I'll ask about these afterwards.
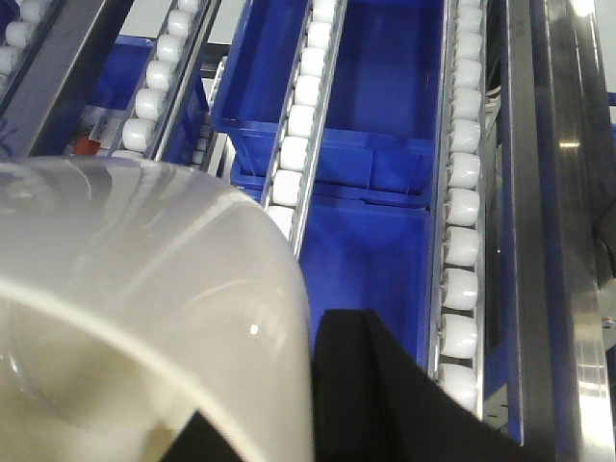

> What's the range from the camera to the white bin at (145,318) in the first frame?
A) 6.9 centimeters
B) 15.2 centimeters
A
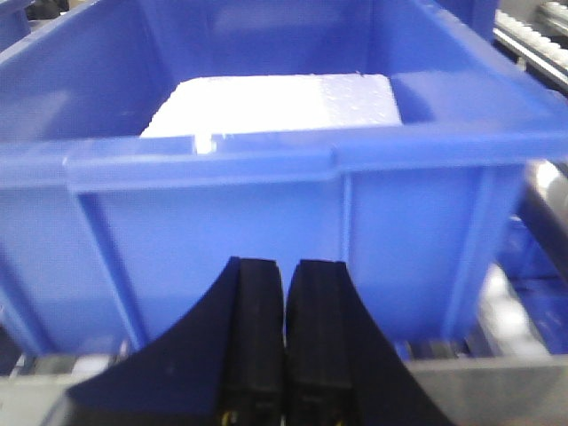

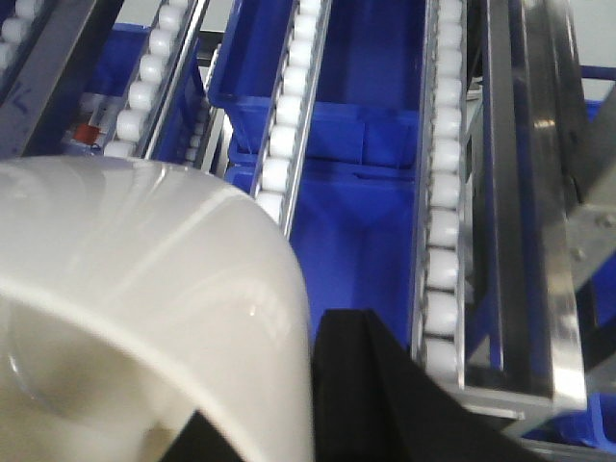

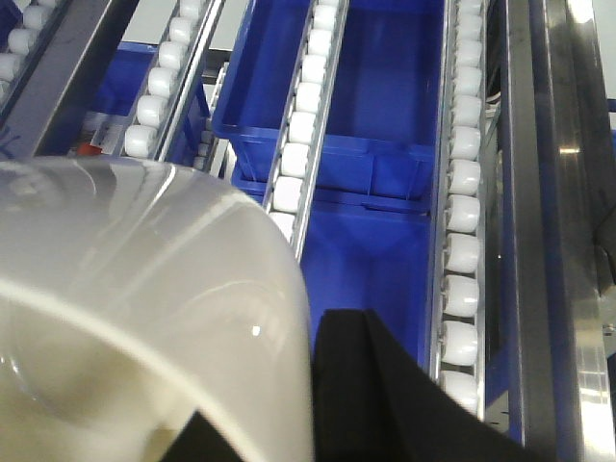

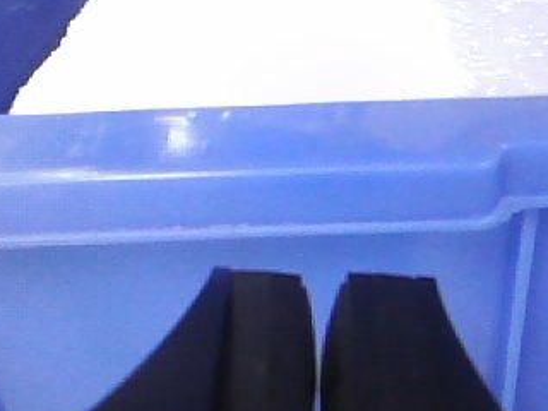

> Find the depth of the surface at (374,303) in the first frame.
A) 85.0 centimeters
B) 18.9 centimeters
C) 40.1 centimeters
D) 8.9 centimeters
A
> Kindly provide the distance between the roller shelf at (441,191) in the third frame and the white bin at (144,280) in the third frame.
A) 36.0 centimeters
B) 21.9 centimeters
A
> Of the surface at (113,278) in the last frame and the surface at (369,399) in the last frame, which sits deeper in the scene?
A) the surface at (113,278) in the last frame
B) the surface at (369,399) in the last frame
A
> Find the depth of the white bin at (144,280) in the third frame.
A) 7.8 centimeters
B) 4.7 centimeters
A
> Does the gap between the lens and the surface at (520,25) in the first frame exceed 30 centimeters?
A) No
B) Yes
B
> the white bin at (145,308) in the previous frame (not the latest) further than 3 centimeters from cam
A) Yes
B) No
A
